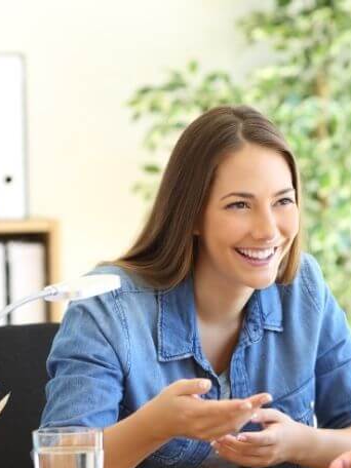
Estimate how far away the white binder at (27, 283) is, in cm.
355.2
